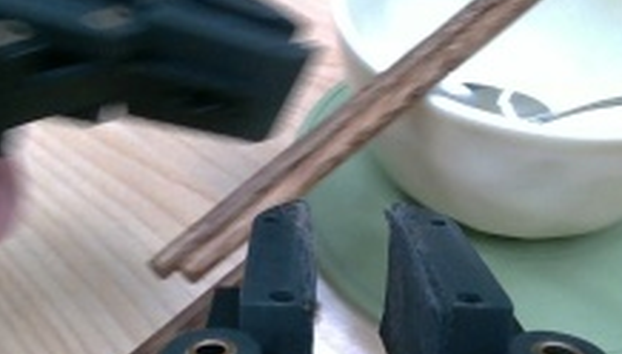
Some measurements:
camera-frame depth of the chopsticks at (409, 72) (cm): 14.6
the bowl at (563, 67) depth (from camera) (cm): 23.4
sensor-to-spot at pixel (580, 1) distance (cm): 22.6
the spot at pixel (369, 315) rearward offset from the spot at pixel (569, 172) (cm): 3.7
